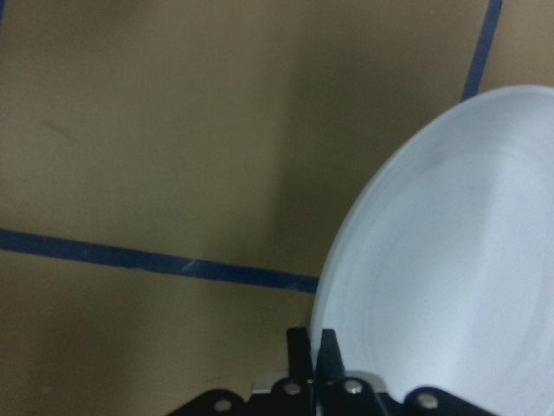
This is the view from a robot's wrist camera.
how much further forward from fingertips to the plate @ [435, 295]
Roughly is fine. Approximately 4 cm
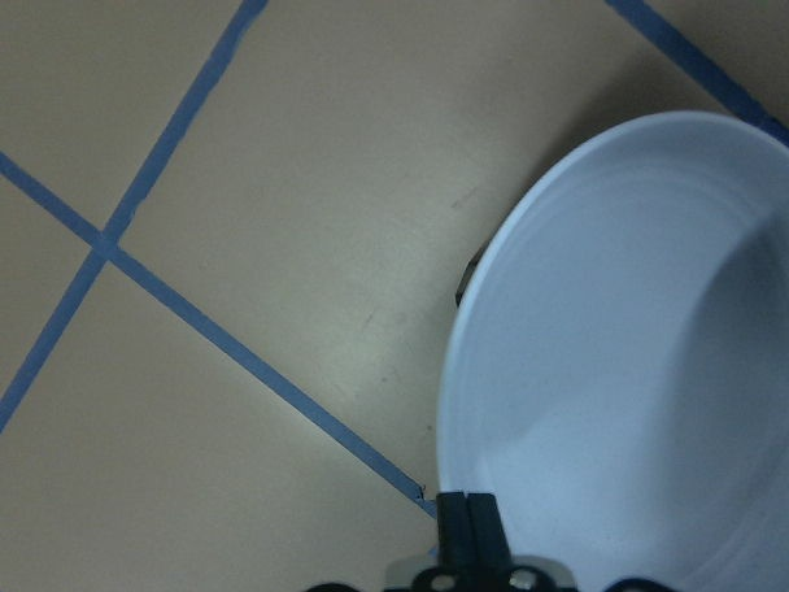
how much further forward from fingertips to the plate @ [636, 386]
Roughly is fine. Approximately 8 cm
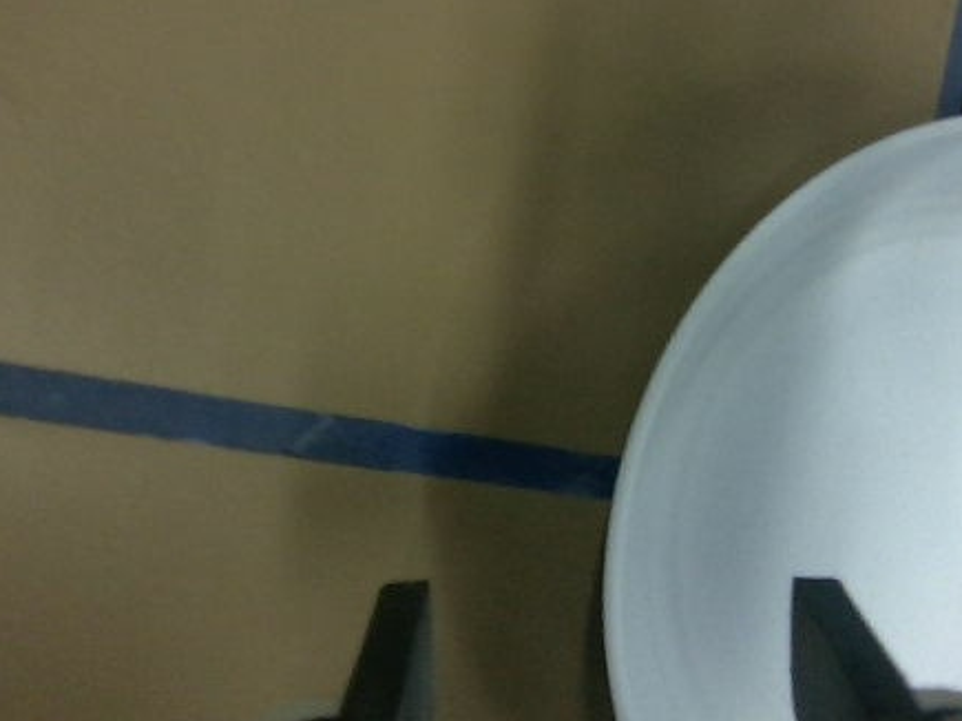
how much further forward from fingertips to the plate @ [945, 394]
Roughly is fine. Approximately 9 cm
